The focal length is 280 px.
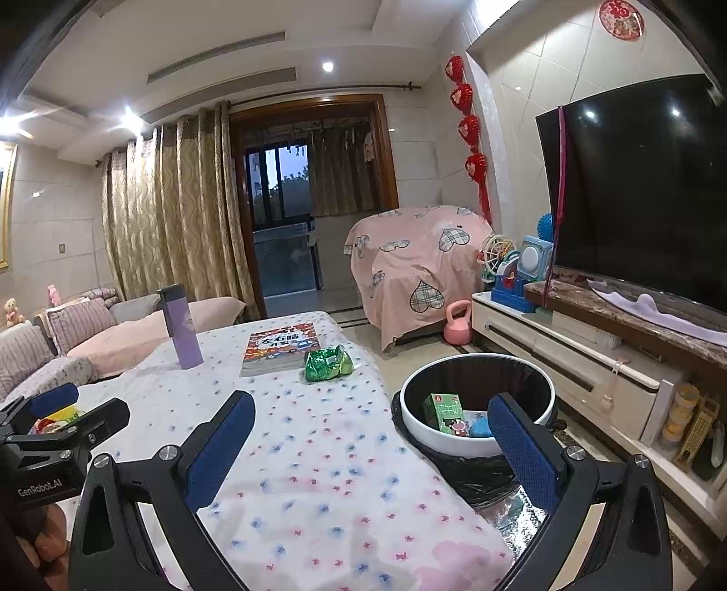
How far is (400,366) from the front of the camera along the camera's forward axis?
1493 millimetres

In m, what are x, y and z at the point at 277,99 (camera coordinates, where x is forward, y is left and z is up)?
(1.955, 0.859, 1.988)

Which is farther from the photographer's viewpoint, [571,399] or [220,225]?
[220,225]

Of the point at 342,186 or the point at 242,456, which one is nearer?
the point at 242,456

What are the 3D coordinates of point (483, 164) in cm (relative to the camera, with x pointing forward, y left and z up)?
(146.5, -71.1, 92.2)

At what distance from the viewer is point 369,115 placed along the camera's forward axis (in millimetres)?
2269

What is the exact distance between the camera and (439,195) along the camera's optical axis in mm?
2438

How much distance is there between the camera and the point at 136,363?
1.214m

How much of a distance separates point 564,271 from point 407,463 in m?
1.175

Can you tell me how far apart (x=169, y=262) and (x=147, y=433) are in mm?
2421

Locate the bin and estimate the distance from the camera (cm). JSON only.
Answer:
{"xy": [477, 448], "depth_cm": 23.8}

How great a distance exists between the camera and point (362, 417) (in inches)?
13.72

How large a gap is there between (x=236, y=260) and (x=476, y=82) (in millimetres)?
2318

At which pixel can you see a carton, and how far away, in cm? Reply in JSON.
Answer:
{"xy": [448, 412], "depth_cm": 37.2}

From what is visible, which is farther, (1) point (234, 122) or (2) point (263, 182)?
(2) point (263, 182)

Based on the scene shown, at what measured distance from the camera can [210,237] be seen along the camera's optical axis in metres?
2.105

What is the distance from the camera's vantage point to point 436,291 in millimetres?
1595

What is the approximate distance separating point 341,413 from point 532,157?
1604mm

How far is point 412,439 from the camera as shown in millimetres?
293
